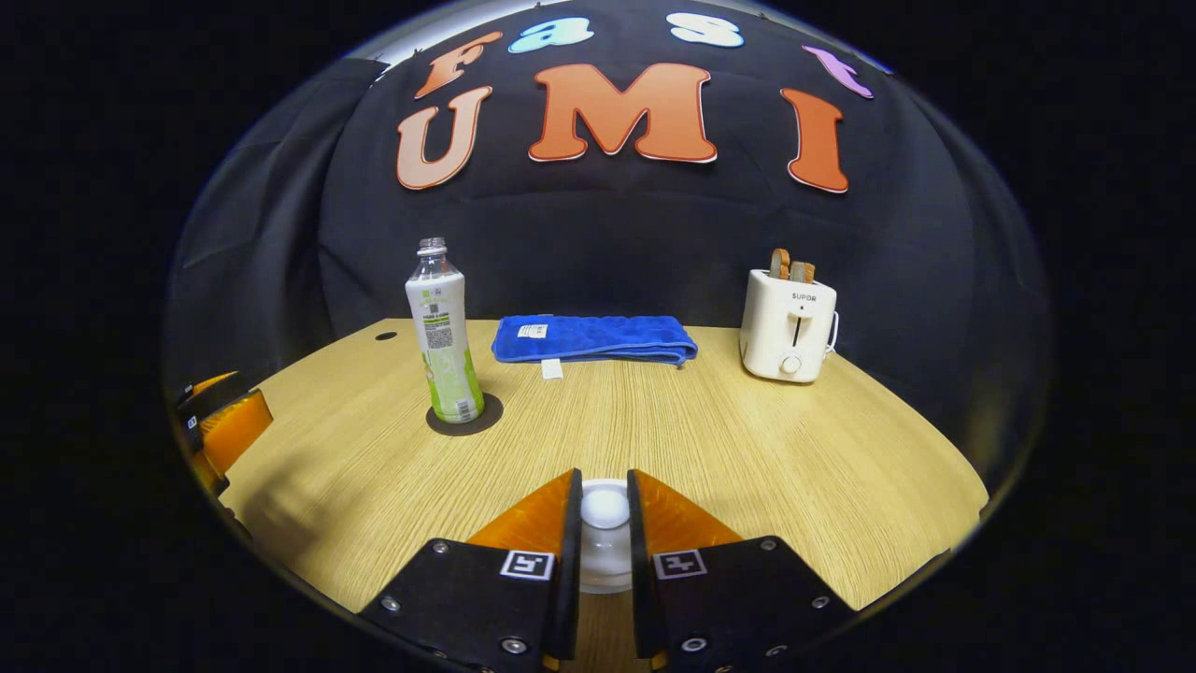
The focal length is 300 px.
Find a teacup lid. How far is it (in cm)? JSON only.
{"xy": [605, 505], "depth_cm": 11.8}
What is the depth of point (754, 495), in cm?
19.1
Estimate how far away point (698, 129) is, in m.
0.417
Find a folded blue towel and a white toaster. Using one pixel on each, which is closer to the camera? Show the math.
Folded blue towel: pixel (593, 338), depth ~ 50.1 cm
White toaster: pixel (786, 325), depth ~ 36.1 cm
Compare the depths: 36.1 < 50.1
Answer: white toaster
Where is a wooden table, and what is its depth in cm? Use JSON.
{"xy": [747, 439], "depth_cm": 26.8}
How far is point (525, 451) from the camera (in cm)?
25.7
